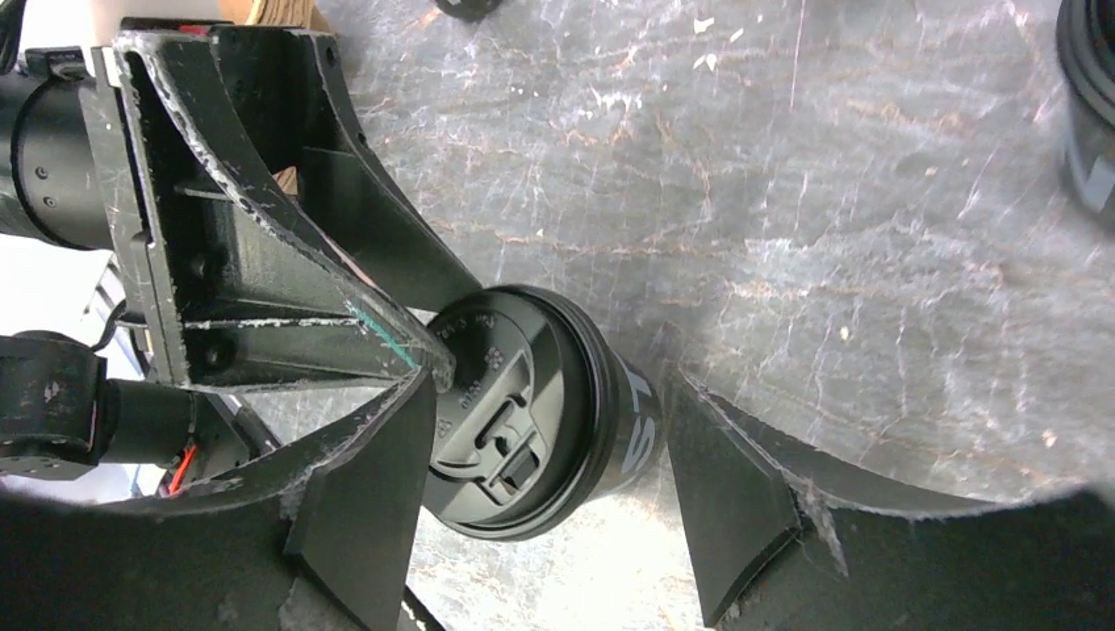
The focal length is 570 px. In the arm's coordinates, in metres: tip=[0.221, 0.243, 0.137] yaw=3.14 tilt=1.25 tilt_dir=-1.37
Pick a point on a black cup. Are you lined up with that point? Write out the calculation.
Black cup: pixel (551, 433)
Where the gripper would land, going straight down: (609, 400)
Offset right in the image: about -0.013 m
Offset up in the image: about -0.011 m
Image right, in the arm's axes = (cos(yaw), sin(yaw)) = (cos(3.14), sin(3.14)) = (-1.000, 0.002)
Image up, in the arm's axes = (-sin(yaw), cos(yaw)) = (-0.002, -1.000)
Move = offset right * image right + offset up * image up = -0.013 * (-1.000, 0.002) + (-0.011) * (-0.002, -1.000) = (0.013, 0.011) m
Target = tip + move = (0.221, 0.243) + (0.013, 0.011) = (0.234, 0.254) m
Length of the move = sqrt(0.013^2 + 0.011^2) = 0.017 m
Lined up (within 0.02 m)? 0.017 < 0.02, so yes
